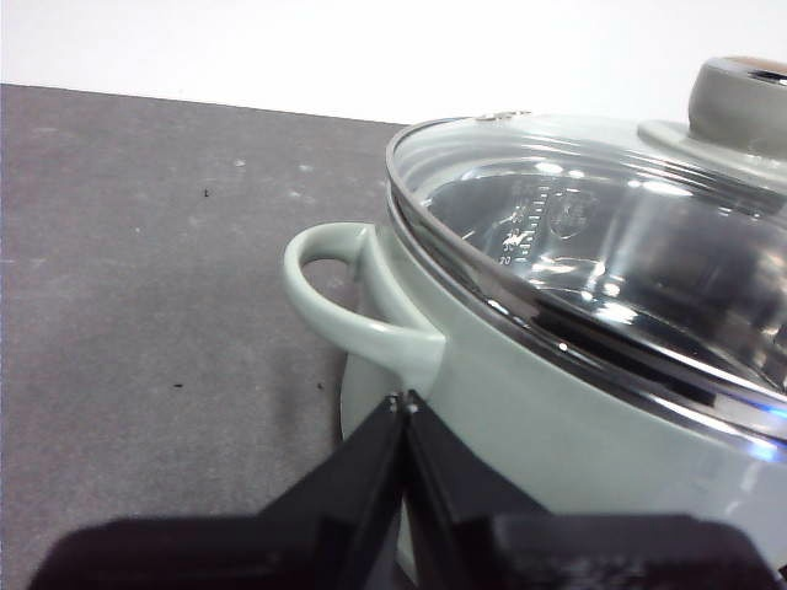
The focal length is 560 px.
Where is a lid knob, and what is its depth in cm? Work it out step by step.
Pixel: (739, 95)
Edge pixels: (737, 57), (737, 150)
Span in pixels = 150 − 57 = 93 px
Actual span ≈ 3.2 cm
Depth = focal length × actual span ÷ span in pixels = 560 × 3.2 ÷ 93 = 19.3 cm
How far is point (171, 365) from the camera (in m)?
0.306
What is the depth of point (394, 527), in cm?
11.4
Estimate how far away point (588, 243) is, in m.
0.318
